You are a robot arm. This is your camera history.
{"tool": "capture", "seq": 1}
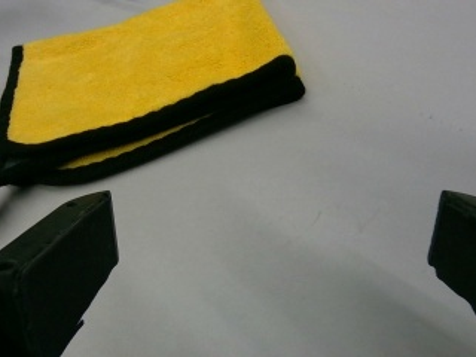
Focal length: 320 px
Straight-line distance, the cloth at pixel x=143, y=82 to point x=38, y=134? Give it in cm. My estimate is 7.1 cm.
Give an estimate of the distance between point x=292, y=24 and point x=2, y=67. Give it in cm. It's about 27.2 cm.
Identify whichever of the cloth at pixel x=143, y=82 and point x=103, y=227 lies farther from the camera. The cloth at pixel x=143, y=82 is more distant.
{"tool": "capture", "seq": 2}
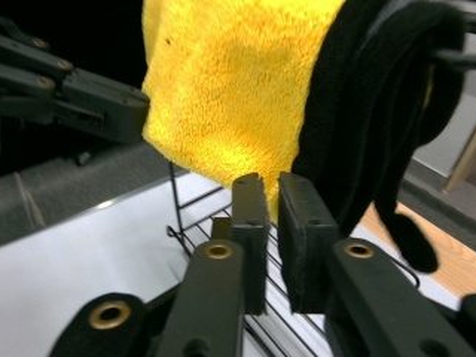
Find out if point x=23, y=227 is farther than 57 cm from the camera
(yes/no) yes
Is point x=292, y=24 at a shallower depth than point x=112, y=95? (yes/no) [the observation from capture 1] no
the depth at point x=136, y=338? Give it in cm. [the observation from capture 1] I'd estimate 13.1 cm.
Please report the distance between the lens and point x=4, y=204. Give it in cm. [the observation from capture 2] 128.3 cm, roughly.
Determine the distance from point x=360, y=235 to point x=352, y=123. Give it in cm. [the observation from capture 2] Somewhere around 29.1 cm.
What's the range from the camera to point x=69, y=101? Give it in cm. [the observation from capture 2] That's 16.2 cm.
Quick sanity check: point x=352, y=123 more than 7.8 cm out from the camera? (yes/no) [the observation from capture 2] yes
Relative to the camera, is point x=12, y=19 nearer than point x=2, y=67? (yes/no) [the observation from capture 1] no
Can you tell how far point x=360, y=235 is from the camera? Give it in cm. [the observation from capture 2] Roughly 38.0 cm from the viewpoint.
